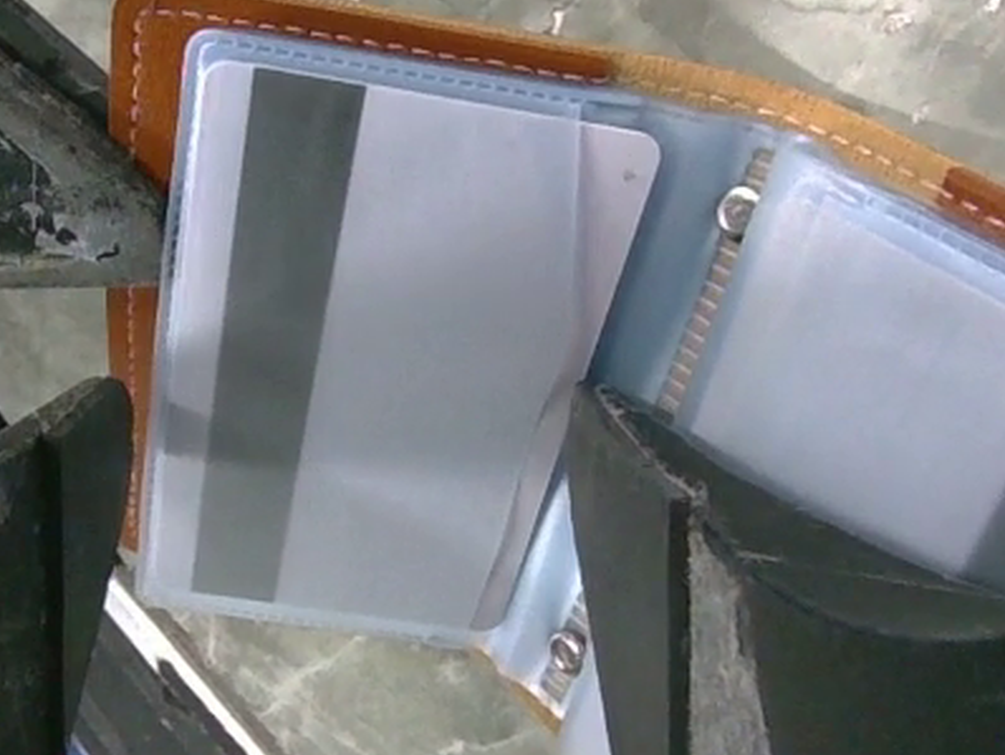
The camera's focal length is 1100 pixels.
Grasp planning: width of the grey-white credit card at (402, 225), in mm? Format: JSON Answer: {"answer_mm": 54}
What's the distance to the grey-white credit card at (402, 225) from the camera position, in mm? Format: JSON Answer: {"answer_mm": 131}
